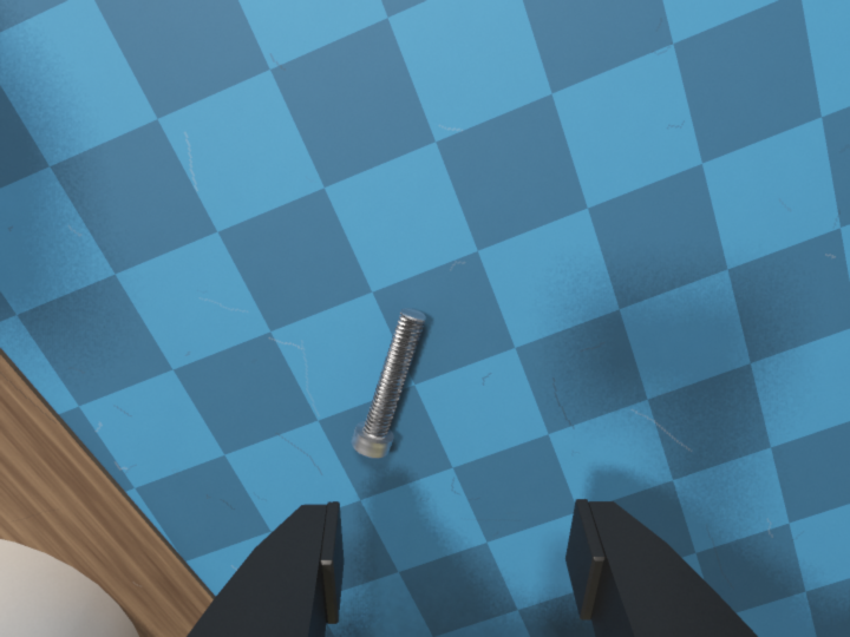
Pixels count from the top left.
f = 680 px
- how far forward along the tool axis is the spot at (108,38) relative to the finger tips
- 5 centimetres
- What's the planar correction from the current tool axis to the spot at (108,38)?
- Left by 7 centimetres; up by 9 centimetres
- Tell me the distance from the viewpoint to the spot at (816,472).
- 17 centimetres
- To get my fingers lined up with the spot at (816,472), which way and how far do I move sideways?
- Right by 9 centimetres
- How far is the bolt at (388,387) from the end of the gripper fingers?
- 3 centimetres
